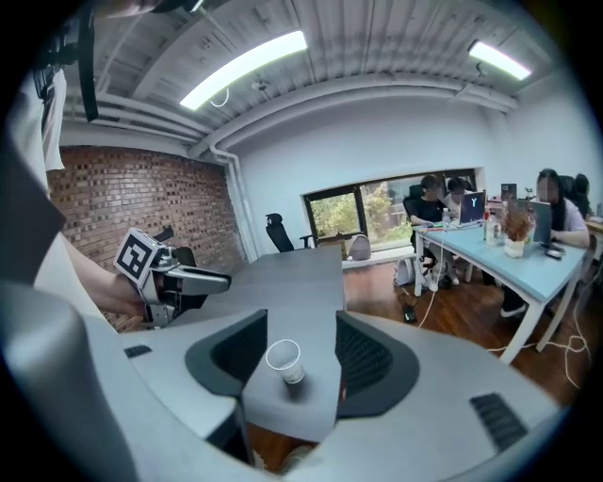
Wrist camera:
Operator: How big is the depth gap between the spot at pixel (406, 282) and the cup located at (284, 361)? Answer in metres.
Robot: 1.13 metres
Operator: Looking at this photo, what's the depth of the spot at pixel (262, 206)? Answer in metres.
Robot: 2.40 metres
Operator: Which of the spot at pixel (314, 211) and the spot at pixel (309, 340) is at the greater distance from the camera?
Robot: The spot at pixel (314, 211)
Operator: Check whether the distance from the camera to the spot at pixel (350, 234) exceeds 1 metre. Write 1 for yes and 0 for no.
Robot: 1
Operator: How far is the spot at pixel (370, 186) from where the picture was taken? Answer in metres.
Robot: 2.08 metres
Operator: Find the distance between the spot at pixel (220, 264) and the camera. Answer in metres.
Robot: 2.06 metres
